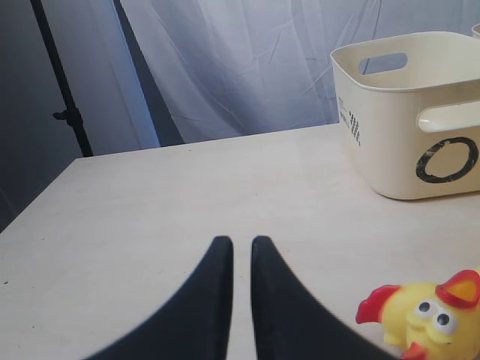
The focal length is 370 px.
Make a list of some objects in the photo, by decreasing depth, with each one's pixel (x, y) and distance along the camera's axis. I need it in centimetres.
1. white curtain: [220, 68]; 85.5 cm
2. black metal stand: [72, 115]; 82.0 cm
3. beige plastic basket: [475, 30]; 53.1 cm
4. beige plastic basket: [412, 131]; 38.9 cm
5. yellow chicken toy: [426, 320]; 23.3 cm

